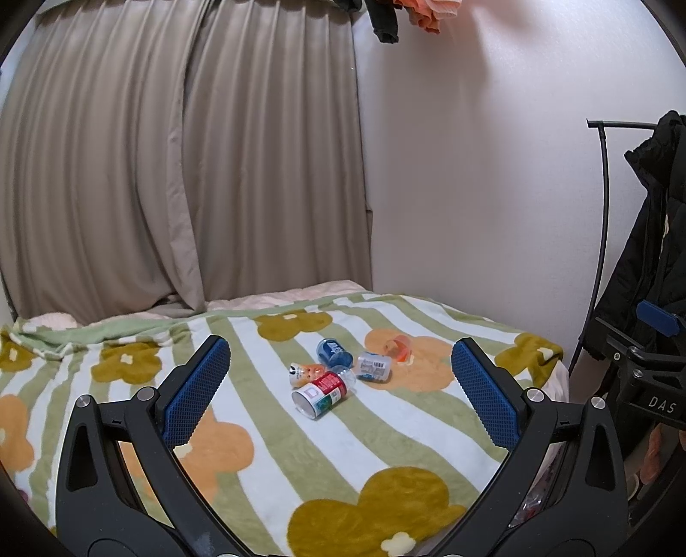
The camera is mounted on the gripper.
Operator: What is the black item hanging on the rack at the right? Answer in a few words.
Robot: A black jacket
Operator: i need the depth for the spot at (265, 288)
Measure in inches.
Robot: Maybe 48.9 in.
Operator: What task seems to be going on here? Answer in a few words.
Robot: Picking up items from a bed
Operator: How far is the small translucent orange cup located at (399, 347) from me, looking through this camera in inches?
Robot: The small translucent orange cup located at (399, 347) sits about 25.6 in away.
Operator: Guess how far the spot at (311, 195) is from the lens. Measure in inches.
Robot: Approximately 51.7 in.
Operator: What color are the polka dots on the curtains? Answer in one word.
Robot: Plain
